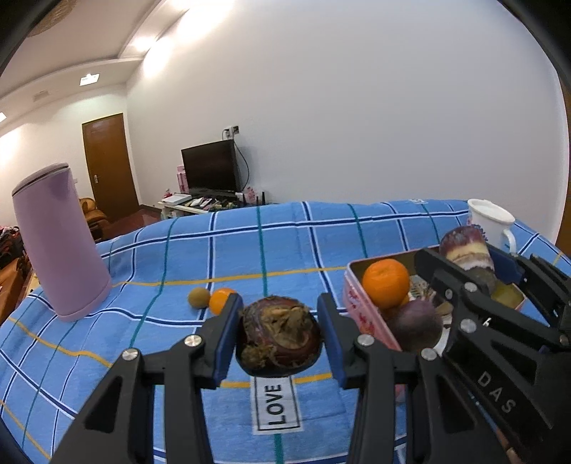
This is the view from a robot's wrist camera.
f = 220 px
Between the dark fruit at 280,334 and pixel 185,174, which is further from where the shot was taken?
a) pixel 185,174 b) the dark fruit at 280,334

a

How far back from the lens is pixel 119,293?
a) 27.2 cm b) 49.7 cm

a

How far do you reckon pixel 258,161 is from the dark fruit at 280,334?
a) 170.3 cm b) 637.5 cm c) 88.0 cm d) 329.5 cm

a

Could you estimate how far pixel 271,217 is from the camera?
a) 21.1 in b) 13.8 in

b

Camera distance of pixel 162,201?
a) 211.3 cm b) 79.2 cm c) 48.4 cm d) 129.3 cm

a

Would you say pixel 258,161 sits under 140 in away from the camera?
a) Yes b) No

a

